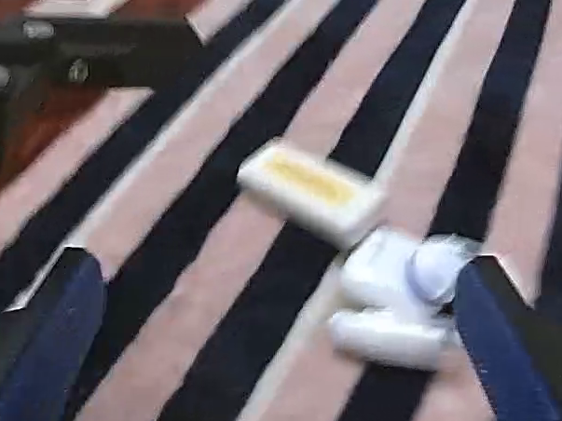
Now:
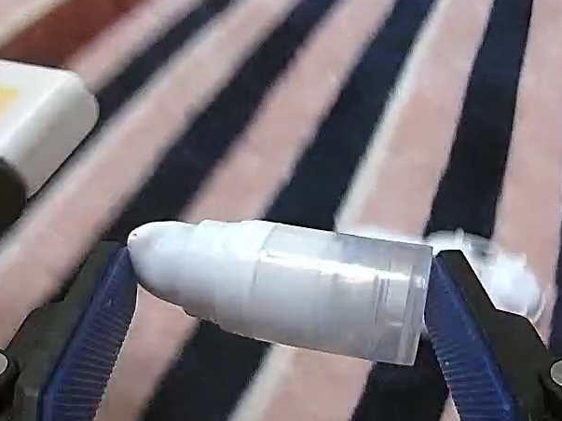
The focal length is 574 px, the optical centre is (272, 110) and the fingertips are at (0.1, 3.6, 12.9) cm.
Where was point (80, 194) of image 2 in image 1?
[133, 195]
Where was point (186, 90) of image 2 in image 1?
[226, 100]
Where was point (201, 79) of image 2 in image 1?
[239, 90]
